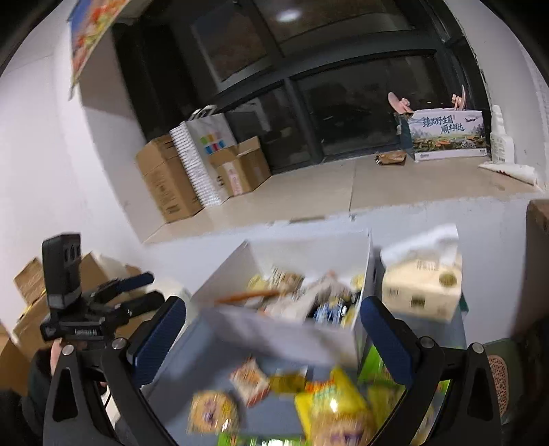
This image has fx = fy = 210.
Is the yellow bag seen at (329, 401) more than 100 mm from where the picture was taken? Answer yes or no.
yes
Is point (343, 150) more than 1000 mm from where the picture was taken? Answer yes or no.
no
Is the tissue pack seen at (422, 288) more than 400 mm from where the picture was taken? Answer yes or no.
no
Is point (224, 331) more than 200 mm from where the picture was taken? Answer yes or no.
yes
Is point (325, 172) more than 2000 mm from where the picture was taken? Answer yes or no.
no
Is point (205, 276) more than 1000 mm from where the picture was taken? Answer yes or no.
no
